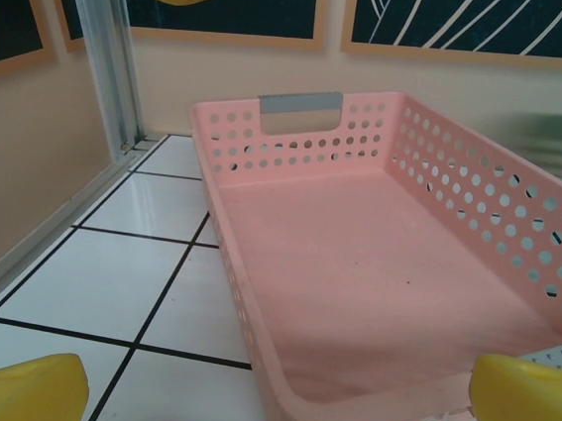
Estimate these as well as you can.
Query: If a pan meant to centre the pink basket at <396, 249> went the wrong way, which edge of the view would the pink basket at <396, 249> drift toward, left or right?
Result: right
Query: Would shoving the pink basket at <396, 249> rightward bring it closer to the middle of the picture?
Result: no
